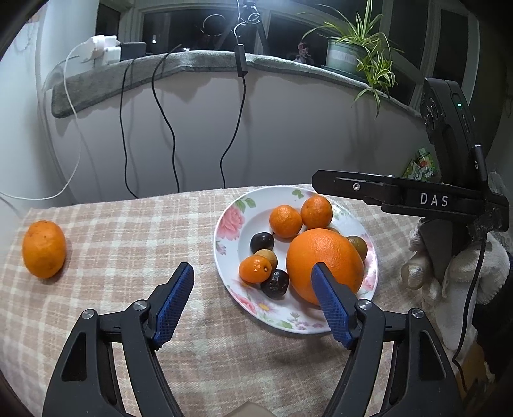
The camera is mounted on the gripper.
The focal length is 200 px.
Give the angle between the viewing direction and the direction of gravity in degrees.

47

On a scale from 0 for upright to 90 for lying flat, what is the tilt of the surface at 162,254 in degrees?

90

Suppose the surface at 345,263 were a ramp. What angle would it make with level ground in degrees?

16

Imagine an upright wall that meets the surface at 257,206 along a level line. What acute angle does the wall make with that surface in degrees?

58

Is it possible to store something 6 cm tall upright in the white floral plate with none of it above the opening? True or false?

False

